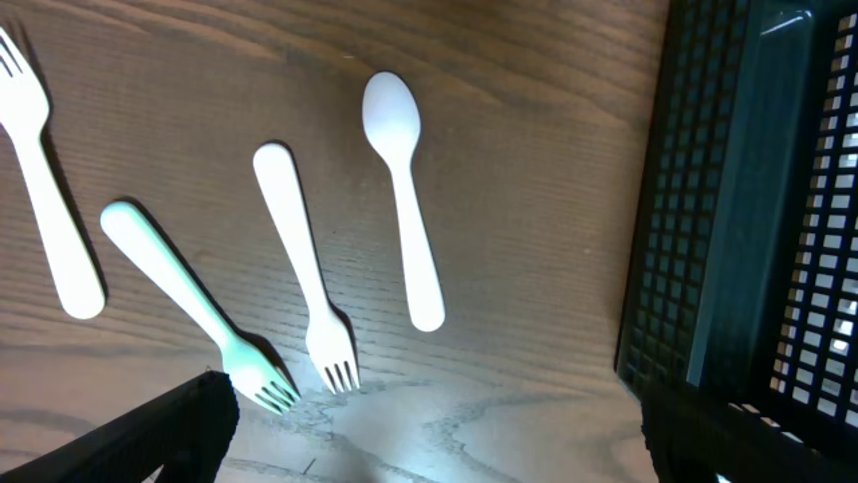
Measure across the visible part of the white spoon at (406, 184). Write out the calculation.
Real size ≈ 16.0 cm
Endpoints: (379, 72), (441, 324)
Size in the image = √((441 - 379)² + (324 - 72)²) = 260 px
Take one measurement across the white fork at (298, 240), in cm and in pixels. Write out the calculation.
Real size ≈ 16.0 cm
Endpoints: (270, 144), (343, 391)
Size in the image = √((343 - 270)² + (391 - 144)²) = 258 px
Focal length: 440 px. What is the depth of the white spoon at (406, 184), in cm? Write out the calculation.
Depth = focal length × real size / size in the image = 440 × 16.0 / 260 = 27.1 cm
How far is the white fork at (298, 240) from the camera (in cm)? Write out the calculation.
Depth = focal length × real size / size in the image = 440 × 16.0 / 258 = 27.3 cm
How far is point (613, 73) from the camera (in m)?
0.28
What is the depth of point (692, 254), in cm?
22.8
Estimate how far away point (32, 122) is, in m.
0.24
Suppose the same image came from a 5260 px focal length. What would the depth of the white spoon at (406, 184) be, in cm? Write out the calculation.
Depth = focal length × real size / size in the image = 5260 × 16.0 / 260 = 323.7 cm
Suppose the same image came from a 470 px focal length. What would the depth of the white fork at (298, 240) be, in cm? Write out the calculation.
Depth = focal length × real size / size in the image = 470 × 16.0 / 258 = 29.1 cm
